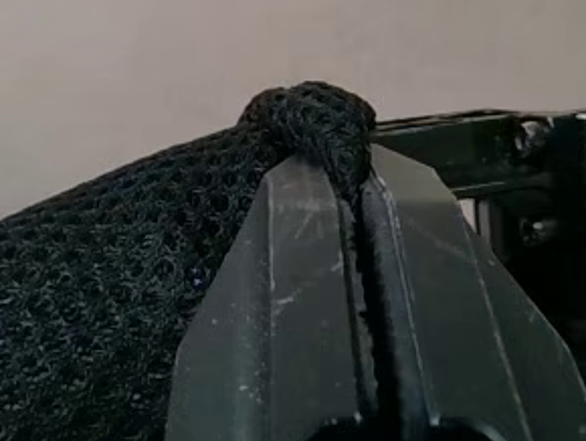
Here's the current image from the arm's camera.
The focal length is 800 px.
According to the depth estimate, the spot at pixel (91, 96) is 18 cm from the camera.
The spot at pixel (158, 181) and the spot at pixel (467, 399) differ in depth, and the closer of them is the spot at pixel (467, 399).
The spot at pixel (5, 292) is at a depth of 9 cm.
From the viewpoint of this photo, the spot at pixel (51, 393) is 8 cm away.
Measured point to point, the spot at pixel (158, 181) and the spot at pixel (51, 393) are 3 cm apart.
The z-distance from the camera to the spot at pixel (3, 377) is 8 cm.
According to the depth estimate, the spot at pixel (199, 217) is 10 cm from the camera.
